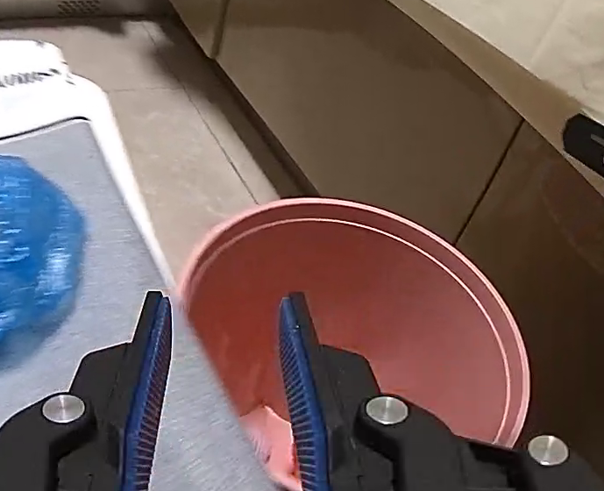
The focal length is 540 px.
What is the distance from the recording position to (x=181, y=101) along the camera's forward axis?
99.8 cm

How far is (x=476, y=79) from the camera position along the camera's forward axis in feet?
1.519

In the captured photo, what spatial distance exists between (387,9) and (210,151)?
1.507 feet

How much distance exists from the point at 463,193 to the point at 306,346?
0.443 m

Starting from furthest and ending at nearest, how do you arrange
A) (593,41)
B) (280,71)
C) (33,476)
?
(280,71), (593,41), (33,476)

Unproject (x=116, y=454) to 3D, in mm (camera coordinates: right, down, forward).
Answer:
(-26, 32, 73)

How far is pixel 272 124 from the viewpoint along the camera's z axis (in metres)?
0.811

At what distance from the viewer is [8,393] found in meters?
0.208

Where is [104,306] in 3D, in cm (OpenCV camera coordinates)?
(-9.5, 3.1, 25.1)

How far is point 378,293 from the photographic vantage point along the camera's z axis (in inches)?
18.57

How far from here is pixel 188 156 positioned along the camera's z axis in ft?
2.896

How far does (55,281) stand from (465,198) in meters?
0.395

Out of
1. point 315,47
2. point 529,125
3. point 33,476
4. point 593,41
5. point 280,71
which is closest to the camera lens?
point 33,476

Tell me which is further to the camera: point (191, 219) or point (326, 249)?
point (191, 219)

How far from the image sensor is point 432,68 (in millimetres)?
507

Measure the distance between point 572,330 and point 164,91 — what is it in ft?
2.815

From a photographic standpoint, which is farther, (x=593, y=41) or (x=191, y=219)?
(x=191, y=219)

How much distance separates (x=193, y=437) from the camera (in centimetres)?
21.7

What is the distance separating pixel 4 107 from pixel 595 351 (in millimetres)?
507

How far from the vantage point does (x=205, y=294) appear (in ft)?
1.230

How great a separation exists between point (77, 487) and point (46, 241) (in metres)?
0.189

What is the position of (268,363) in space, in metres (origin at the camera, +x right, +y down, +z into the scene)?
(-0.031, 0.117, 0.527)

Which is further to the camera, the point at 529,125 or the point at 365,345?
the point at 365,345
